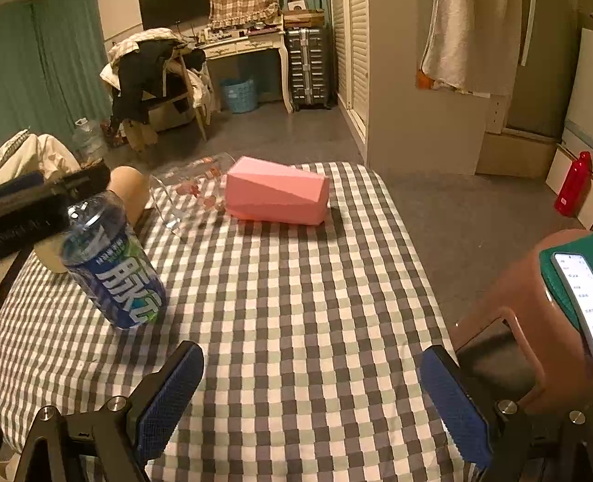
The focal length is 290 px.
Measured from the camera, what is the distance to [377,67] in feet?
3.201

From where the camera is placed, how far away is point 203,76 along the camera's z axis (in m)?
1.738

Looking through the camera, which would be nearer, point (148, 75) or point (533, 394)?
point (533, 394)

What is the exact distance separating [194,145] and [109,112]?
5.836ft

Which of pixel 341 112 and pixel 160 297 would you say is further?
pixel 341 112

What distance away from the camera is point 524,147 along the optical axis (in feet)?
3.803

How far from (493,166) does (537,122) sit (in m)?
0.421

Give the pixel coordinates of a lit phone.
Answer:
(588, 304)

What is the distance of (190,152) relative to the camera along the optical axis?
71.81 inches

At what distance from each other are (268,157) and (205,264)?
142.5cm

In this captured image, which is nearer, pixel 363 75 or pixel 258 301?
pixel 258 301

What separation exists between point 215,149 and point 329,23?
148.4 cm

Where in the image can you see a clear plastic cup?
(191, 188)

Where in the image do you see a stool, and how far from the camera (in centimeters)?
(521,325), 28.2 centimeters

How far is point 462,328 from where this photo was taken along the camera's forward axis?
465mm

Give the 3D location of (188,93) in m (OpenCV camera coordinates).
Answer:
(-0.724, -0.997, 1.624)

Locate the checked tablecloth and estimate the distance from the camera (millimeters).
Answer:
[313,325], 209 millimeters

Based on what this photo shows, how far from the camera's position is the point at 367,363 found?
7.13 inches

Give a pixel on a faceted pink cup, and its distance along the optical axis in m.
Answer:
[276,196], 0.270 m

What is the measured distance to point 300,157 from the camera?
1.548 m

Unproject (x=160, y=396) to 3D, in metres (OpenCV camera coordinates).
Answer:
(-0.043, 0.046, 0.070)

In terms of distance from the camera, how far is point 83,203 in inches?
6.15
